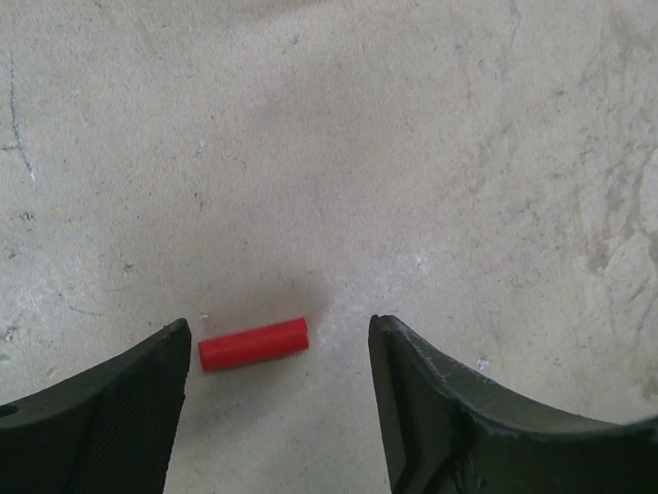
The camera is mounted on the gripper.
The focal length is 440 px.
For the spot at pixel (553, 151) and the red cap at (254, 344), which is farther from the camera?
The spot at pixel (553, 151).

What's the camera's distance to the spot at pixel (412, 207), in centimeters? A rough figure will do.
19 centimeters.

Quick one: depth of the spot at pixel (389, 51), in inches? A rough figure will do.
7 inches.

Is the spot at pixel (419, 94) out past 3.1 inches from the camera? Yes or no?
Yes.

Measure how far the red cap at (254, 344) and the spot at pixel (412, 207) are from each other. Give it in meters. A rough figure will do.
0.09 meters.

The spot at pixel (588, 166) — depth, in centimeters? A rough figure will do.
21 centimeters.

